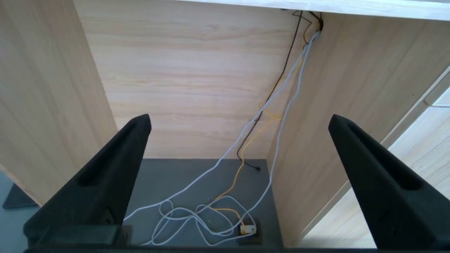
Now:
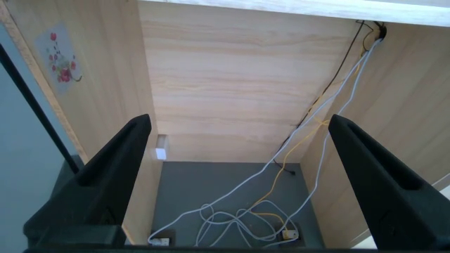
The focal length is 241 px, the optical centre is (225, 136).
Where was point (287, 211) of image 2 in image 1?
[246, 206]
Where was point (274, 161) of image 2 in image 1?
[238, 157]
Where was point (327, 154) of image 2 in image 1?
[283, 148]
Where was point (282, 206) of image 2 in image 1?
[242, 202]
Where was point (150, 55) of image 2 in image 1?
[95, 51]
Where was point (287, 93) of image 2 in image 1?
[239, 87]
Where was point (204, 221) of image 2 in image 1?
[162, 216]
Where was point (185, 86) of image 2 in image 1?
[136, 82]
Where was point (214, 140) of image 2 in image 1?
[175, 136]
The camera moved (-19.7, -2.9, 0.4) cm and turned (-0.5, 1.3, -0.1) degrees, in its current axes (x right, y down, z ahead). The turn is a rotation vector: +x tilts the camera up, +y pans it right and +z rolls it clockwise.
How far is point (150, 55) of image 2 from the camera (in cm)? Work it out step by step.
In image 1: (95, 51)
Lens distortion: small
Without the rotation = (95, 51) rotated by (0.5, -1.3, 0.1) degrees = (88, 47)
Disparity in x = 88 - 150 = -62 px
Pixels from centre = 88 - 225 = -137 px
Depth = (focal length * move right - pixels from centre * move ahead) / disparity = (241 * (-19.7) - (-137) * 0.4) / (-62) = (-4747.7 - (-54.8)) / (-62) = -4692.9 / (-62) = 75.7 cm
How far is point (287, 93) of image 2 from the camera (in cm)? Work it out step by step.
In image 1: (239, 87)
Lens distortion: small
Without the rotation = (239, 87) rotated by (0.5, -1.3, 0.1) degrees = (234, 85)
Disparity in x = 234 - 287 = -53 px
Pixels from centre = 234 - 225 = 9 px
Depth = (focal length * move right - pixels from centre * move ahead) / disparity = (241 * (-19.7) - 9 * 0.4) / (-53) = (-4747.7 - 3.6) / (-53) = -4751.3 / (-53) = 89.6 cm
